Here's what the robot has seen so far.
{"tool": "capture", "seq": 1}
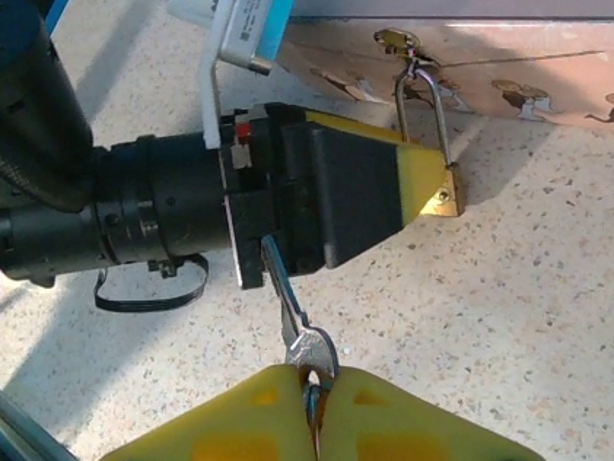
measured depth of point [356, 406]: 79 mm
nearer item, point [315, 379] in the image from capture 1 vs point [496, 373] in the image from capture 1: point [315, 379] in the image from capture 1
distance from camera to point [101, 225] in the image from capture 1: 225 mm
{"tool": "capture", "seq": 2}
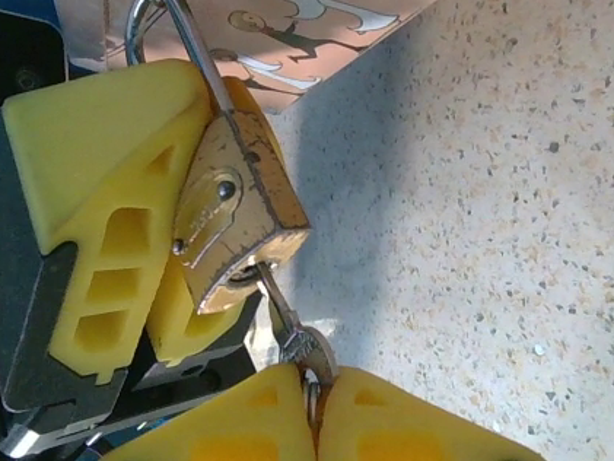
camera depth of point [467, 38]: 194 mm
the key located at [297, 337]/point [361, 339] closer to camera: the key located at [297, 337]
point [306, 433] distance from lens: 72 mm
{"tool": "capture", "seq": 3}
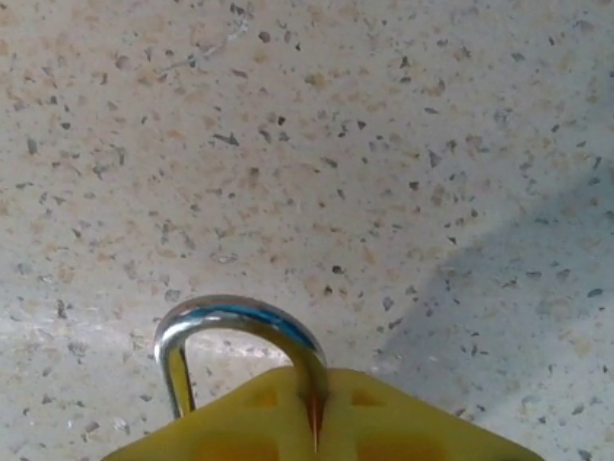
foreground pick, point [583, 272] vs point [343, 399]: point [343, 399]
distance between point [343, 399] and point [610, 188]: 82 mm
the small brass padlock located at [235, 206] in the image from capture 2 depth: 95 mm
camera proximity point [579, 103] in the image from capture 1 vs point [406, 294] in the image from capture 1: point [579, 103] in the image from capture 1
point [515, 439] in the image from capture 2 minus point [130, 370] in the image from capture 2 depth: 59 mm
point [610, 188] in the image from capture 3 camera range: 125 mm
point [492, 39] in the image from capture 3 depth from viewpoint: 116 mm
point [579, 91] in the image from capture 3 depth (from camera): 119 mm
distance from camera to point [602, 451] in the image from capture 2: 158 mm
